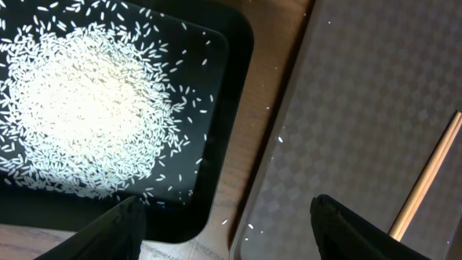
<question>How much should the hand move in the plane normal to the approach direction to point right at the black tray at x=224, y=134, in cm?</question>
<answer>0.1 left / 3.5 down</answer>
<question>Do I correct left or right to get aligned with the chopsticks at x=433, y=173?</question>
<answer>right</answer>
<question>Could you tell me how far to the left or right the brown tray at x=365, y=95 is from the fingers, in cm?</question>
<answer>14.7 right</answer>
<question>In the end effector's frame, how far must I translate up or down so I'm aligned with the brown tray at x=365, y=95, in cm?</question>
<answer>2.3 down</answer>
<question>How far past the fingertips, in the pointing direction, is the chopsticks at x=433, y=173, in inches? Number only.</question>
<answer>6.7</answer>
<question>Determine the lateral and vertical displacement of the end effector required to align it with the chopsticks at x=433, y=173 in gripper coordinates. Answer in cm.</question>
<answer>24.6 right / 11.7 down</answer>
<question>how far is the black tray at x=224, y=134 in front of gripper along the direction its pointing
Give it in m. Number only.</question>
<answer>0.117</answer>
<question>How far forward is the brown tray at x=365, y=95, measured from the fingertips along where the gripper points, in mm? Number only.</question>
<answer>180</answer>
